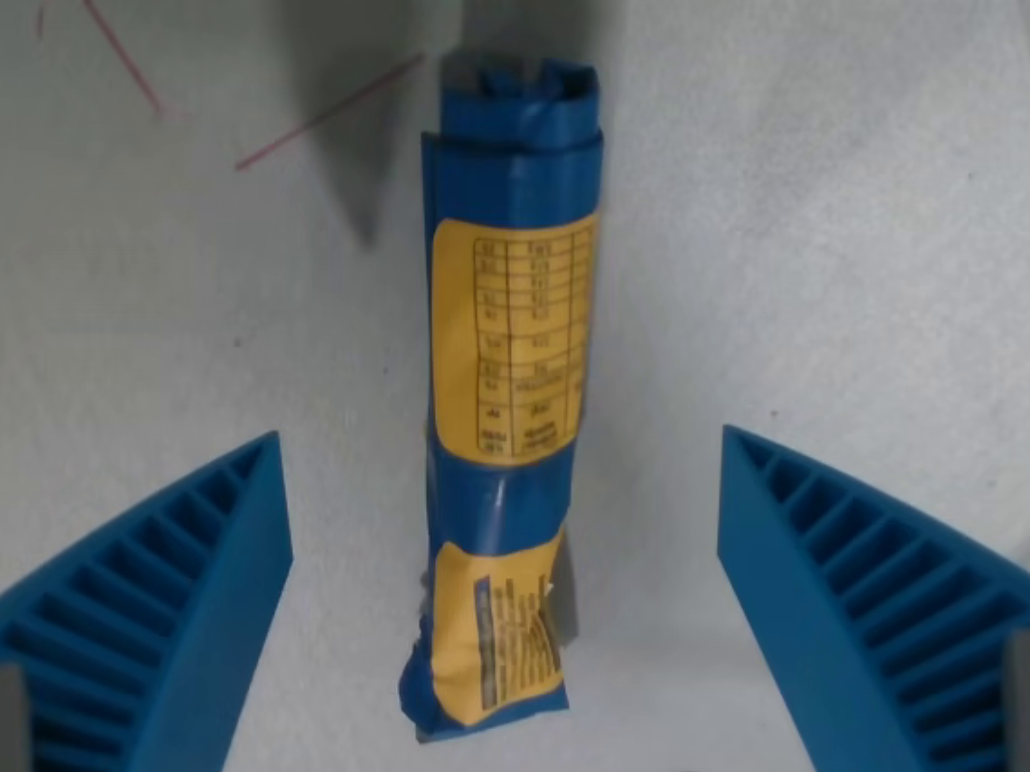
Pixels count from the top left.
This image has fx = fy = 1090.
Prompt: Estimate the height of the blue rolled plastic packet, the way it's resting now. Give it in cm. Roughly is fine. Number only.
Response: 4

